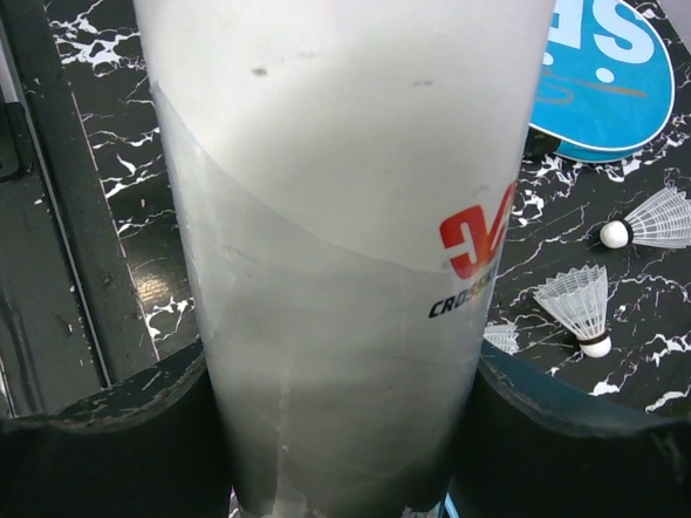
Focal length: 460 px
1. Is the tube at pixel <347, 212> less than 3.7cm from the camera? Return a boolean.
false
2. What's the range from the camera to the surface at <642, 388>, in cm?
42.9cm, roughly.
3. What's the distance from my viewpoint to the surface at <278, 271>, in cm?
Estimated at 6.6cm.
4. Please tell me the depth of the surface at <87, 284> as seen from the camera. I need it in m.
Estimated at 0.377m.
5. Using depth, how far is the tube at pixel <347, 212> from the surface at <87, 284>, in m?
0.382m
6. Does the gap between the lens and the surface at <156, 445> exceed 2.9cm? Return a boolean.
true
